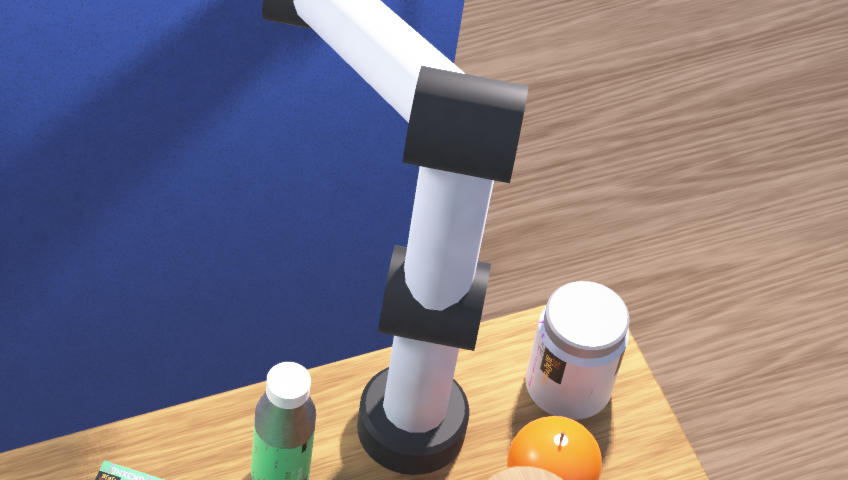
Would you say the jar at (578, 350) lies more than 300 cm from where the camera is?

No

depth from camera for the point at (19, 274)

Its depth is about 196 cm.

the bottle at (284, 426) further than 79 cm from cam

Yes

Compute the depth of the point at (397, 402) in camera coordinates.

I'd estimate 155 cm.

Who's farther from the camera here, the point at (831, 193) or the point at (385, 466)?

The point at (831, 193) sits farther back.

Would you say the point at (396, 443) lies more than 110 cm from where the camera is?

Yes

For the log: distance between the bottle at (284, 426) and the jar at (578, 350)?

23 cm or so.

